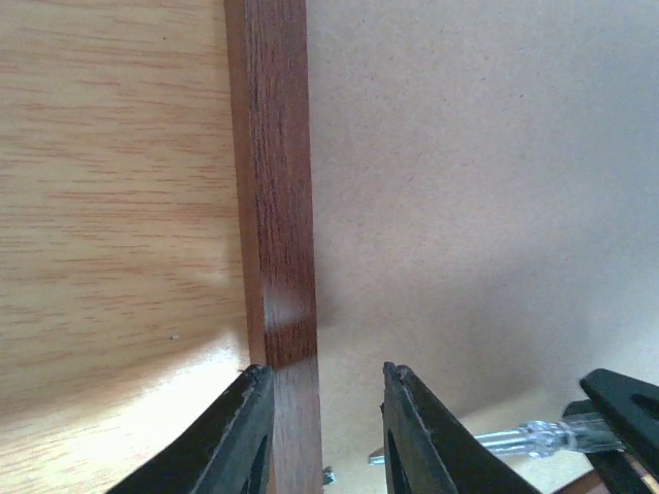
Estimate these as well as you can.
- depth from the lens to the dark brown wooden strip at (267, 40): 3.7 inches
